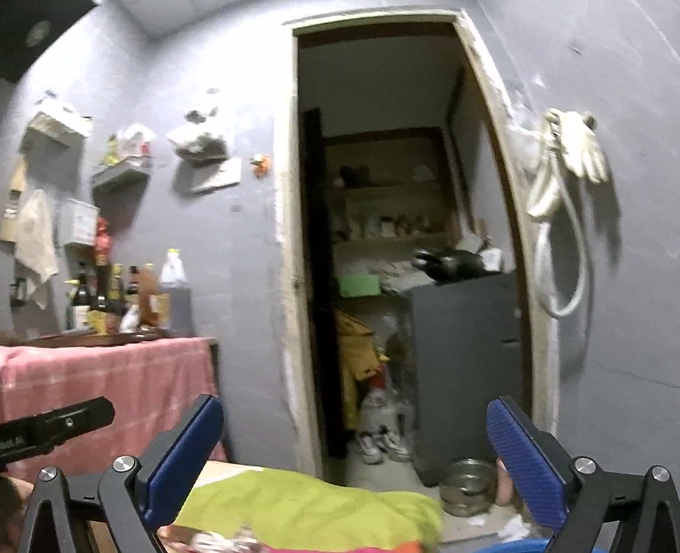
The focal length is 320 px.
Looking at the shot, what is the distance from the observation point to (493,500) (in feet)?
2.72

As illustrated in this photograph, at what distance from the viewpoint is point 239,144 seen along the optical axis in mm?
919

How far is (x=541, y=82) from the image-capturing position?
2.269 feet

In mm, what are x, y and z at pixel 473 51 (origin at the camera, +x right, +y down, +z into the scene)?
(483, -859, 883)

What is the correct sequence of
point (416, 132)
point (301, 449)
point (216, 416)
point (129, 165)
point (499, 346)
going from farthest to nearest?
1. point (416, 132)
2. point (499, 346)
3. point (129, 165)
4. point (301, 449)
5. point (216, 416)

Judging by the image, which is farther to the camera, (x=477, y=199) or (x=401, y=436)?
(x=477, y=199)

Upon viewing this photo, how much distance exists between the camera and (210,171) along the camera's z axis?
0.91m

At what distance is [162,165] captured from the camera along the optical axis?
957 mm

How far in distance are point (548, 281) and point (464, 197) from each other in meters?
1.31

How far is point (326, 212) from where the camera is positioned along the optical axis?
1.89 meters

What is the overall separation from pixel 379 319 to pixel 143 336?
1528 mm

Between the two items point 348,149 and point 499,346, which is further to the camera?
point 348,149

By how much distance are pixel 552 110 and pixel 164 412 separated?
116.5 centimetres

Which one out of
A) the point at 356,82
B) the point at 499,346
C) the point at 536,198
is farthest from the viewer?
the point at 356,82

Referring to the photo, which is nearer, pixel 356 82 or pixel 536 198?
pixel 536 198

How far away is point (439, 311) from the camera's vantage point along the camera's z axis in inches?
44.37

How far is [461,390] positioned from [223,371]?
2.794 feet

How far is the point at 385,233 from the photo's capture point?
6.948ft

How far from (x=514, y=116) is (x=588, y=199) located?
34.1 cm

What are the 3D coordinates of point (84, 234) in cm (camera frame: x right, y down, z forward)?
(-86.0, -16.6, 80.0)

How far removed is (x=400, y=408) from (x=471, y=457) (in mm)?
609

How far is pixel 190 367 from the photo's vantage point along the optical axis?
0.68 m

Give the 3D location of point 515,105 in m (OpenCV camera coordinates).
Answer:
(0.554, -0.568, 0.798)
